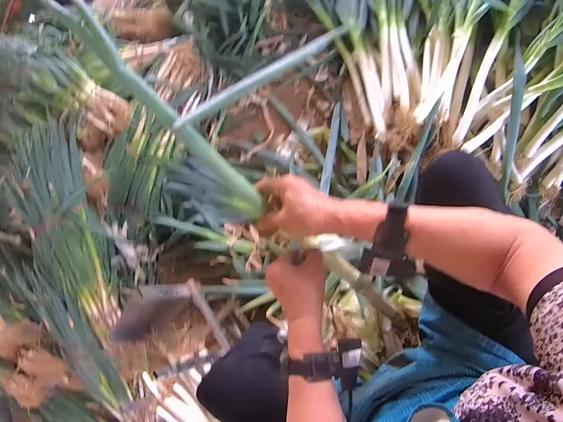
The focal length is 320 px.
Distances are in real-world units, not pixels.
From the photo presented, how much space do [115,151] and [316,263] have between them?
104.9 cm

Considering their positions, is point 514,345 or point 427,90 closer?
point 514,345

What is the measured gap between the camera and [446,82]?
2.228 feet

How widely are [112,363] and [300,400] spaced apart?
110.4 centimetres

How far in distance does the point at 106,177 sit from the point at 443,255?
3.972 ft

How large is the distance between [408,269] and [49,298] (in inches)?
48.76

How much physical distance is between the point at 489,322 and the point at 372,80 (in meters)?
0.752

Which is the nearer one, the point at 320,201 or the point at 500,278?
the point at 500,278

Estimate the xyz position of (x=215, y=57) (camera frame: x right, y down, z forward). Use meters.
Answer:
(-0.289, -0.653, 1.213)

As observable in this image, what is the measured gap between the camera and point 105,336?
104.5 cm

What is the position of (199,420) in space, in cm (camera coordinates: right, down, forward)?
(-22.6, 57.3, 69.6)

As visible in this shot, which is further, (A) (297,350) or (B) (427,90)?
(B) (427,90)

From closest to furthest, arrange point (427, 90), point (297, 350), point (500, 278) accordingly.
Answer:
point (500, 278), point (297, 350), point (427, 90)

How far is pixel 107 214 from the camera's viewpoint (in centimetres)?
112.7

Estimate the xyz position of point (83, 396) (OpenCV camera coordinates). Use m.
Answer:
(-0.917, 0.868, 1.050)

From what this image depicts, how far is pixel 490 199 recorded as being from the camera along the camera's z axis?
335 mm

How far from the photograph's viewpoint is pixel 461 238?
0.919ft

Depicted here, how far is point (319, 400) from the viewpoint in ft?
1.048

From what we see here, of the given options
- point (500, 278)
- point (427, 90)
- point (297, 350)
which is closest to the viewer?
point (500, 278)

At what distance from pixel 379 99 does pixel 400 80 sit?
8.4 cm

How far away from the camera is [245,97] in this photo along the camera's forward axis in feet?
3.755

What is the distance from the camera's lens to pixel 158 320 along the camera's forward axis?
0.929m

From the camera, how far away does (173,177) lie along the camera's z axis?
1169mm
